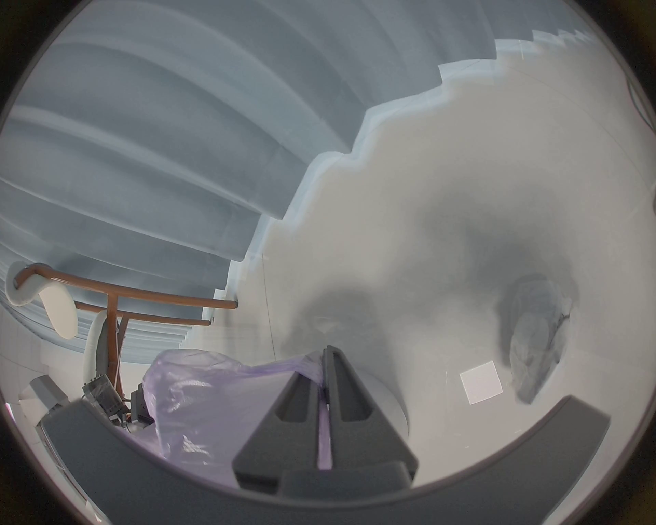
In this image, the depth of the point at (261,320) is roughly 0.415 m.
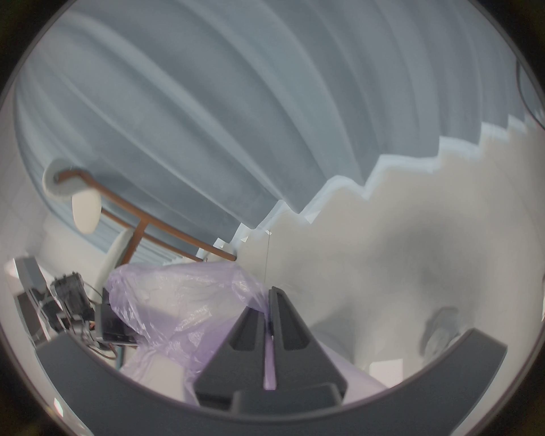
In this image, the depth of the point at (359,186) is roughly 0.374 m.
